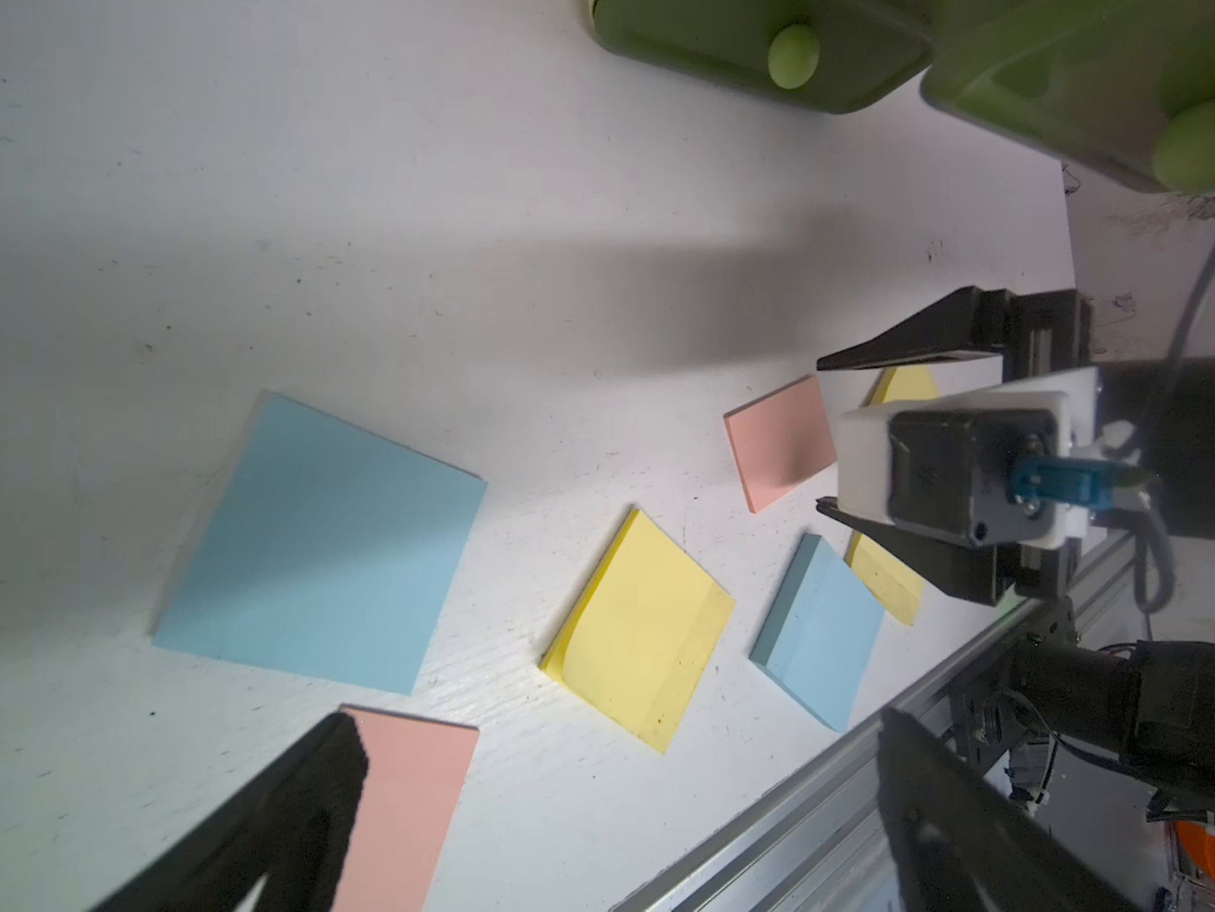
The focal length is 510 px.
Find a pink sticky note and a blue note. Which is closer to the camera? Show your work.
Pink sticky note: pixel (778, 429), depth ≈ 29.0 cm
Blue note: pixel (323, 565), depth ≈ 17.2 cm
Comparison: 17.2 < 29.0
Closer to the camera: blue note
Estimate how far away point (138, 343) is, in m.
0.15
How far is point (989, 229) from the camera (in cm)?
43.6
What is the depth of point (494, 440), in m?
0.21
